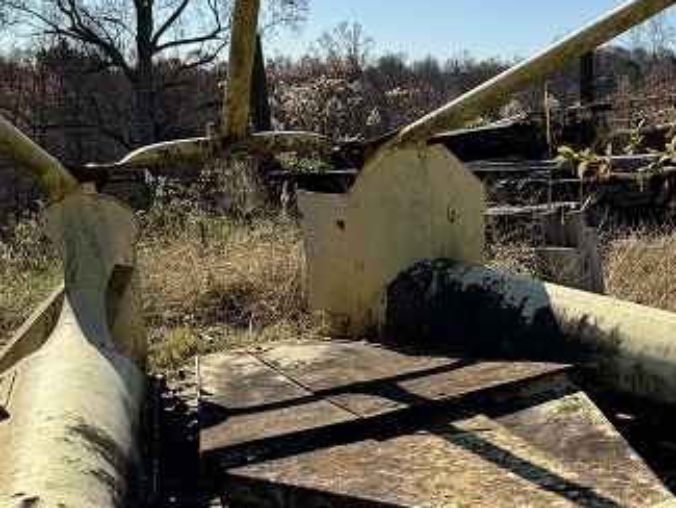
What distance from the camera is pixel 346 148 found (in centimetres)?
366

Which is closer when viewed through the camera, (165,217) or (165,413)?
(165,413)

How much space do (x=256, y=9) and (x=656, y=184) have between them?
561 cm

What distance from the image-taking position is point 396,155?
11.8ft

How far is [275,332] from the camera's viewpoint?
19.7 feet

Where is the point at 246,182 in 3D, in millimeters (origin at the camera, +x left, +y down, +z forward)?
(747, -598, 9459)

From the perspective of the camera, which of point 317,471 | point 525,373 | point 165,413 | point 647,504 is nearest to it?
point 647,504

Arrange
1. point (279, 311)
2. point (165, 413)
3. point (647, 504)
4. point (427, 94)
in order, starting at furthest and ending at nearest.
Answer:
point (427, 94) > point (279, 311) > point (165, 413) > point (647, 504)

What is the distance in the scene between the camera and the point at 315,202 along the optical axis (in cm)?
384

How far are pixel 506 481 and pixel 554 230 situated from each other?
334 centimetres

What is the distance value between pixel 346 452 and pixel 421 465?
202mm

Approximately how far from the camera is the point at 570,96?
77.1ft

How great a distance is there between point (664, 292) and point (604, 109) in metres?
4.64

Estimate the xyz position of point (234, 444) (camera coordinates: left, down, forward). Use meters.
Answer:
(0.22, 0.42, 2.40)

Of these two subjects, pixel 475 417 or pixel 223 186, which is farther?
pixel 223 186

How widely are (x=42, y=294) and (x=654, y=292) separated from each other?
13.2 ft

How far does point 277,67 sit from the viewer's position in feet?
91.9

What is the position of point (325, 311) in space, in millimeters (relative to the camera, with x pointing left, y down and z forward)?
(38, 208, 3866)

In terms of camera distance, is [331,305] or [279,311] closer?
[331,305]

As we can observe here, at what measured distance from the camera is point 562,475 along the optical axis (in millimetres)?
2127

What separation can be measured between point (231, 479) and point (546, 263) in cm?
310

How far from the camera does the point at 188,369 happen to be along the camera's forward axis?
15.9 feet

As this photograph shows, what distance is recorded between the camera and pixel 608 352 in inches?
116
